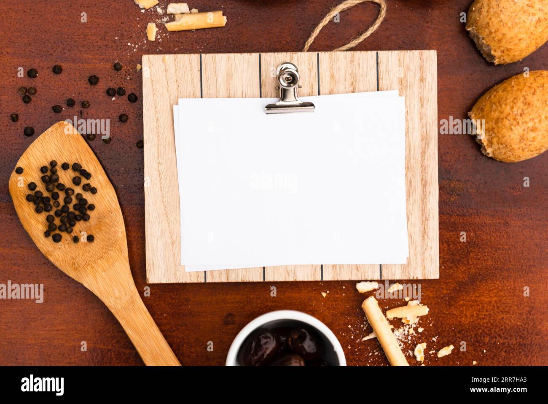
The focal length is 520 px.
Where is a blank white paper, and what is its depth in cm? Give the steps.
Location: (292, 183)
Edges: (180, 184), (404, 180)
Size in pixels = √((404 − 180)² + (184 − 180)²) = 224 px
Physical size ≈ 15.2 cm
Distance = focal length × physical size / size in pixels = 520 × 15.2 / 224 = 35.3 cm
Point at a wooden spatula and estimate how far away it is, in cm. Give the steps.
Location: (101, 224)
Edges: (37, 139), (157, 364)
Size in pixels = √((157 − 37)² + (364 − 139)²) = 255 px
Physical size ≈ 17.4 cm
Distance = focal length × physical size / size in pixels = 520 × 17.4 / 255 = 35.5 cm
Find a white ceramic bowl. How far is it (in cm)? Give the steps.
Location: (288, 320)
Edges: (239, 332), (338, 340)
Size in pixels = √((338 − 239)² + (340 − 332)²) = 99 px
Physical size ≈ 6.0 cm
Distance = focal length × physical size / size in pixels = 520 × 6.0 / 99 = 31.5 cm
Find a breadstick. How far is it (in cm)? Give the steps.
Location: (383, 332)
Edges: (366, 299), (400, 365)
Size in pixels = √((400 − 366)² + (365 − 299)²) = 74 px
Physical size ≈ 5.1 cm
Distance = focal length × physical size / size in pixels = 520 × 5.1 / 74 = 35.8 cm
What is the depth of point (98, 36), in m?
0.36
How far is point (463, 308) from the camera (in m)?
0.36
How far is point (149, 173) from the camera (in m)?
0.35
